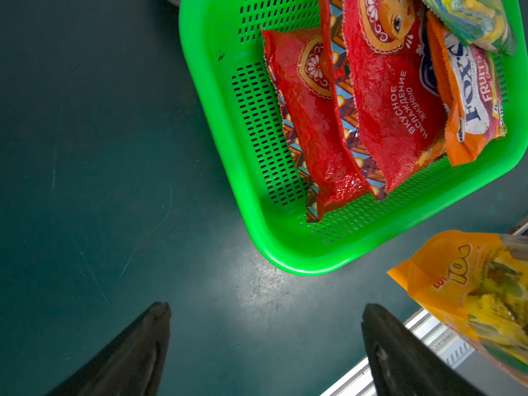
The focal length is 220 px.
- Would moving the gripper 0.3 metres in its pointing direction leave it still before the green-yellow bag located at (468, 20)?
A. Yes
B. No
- B
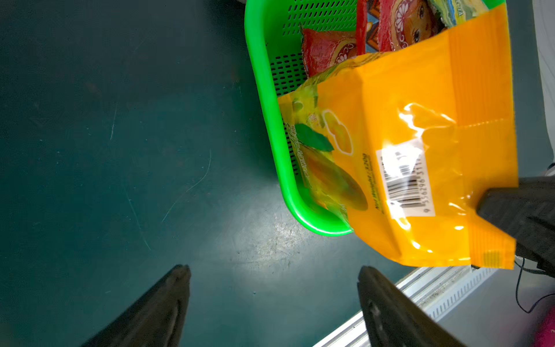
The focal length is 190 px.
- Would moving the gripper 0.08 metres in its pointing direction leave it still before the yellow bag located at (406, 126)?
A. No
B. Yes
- A
